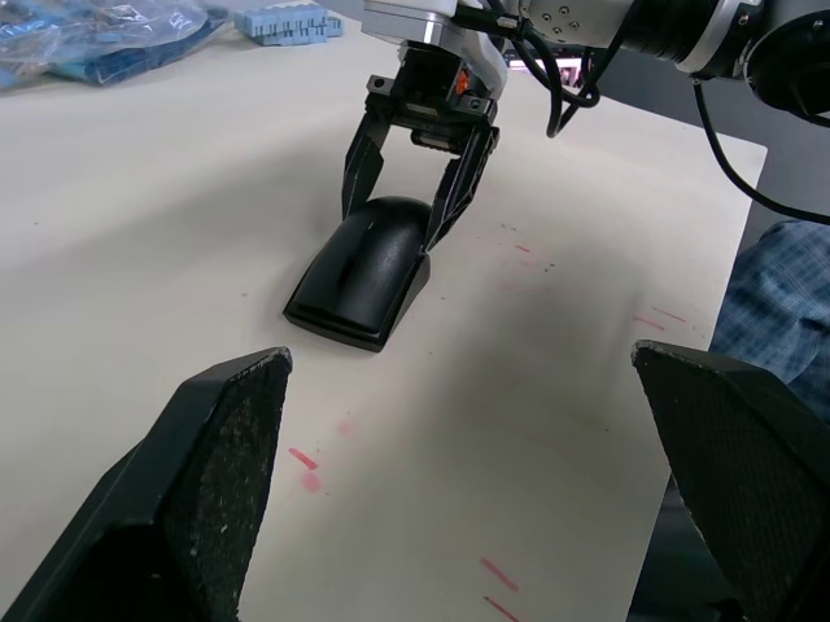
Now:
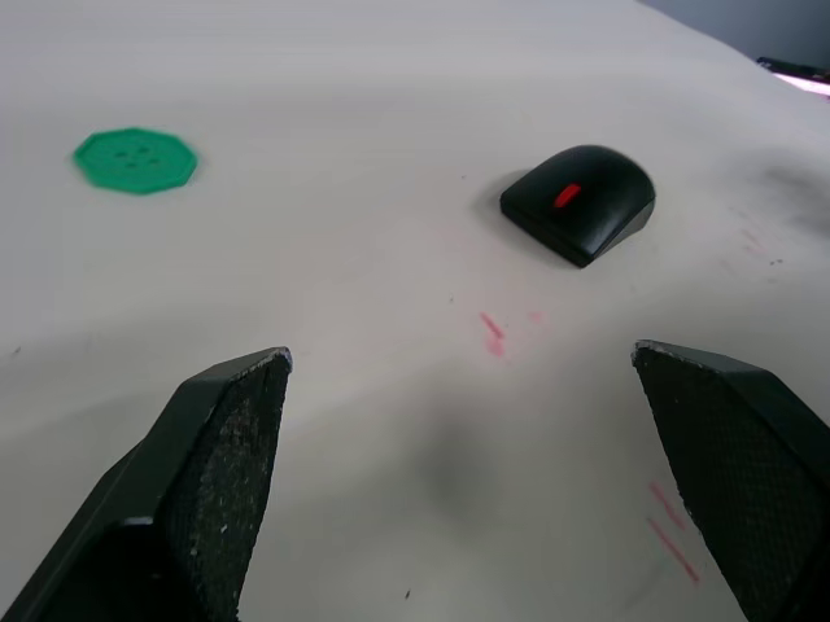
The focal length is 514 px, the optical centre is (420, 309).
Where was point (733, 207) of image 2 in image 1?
[503, 224]
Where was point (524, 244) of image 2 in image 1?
[318, 346]
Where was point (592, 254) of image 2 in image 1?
[383, 333]
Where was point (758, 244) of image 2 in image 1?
[530, 254]
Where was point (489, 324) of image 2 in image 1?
[299, 457]
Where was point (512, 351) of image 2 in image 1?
[328, 479]
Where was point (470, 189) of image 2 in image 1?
[251, 305]
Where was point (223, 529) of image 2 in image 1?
on the gripper
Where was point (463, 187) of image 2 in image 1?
[244, 304]
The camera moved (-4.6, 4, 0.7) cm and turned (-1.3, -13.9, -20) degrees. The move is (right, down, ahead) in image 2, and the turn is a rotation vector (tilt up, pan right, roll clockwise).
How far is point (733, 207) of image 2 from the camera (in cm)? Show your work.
Match in image 1: (503, 224)
Lens distortion: small
Without the rotation = (503, 224) rotated by (1.3, 13.9, 20) degrees = (666, 264)
Disparity in x = 666 - 733 = -67 px
Pixels from centre = 666 - 420 = 246 px
Depth = (focal length * move right - pixels from centre * move ahead) / disparity = (514 * (-4.6) - 246 * 0.7) / (-67) = (-2364.4 - 172.2) / (-67) = -2536.6 / (-67) = 37.9 cm
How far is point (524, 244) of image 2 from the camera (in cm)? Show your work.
Match in image 1: (318, 346)
Lens distortion: small
Without the rotation = (318, 346) rotated by (1.3, 13.9, 20) degrees = (437, 319)
Disparity in x = 437 - 524 = -87 px
Pixels from centre = 437 - 420 = 17 px
Depth = (focal length * move right - pixels from centre * move ahead) / disparity = (514 * (-4.6) - 17 * 0.7) / (-87) = (-2364.4 - 11.9) / (-87) = -2376.3 / (-87) = 27.3 cm
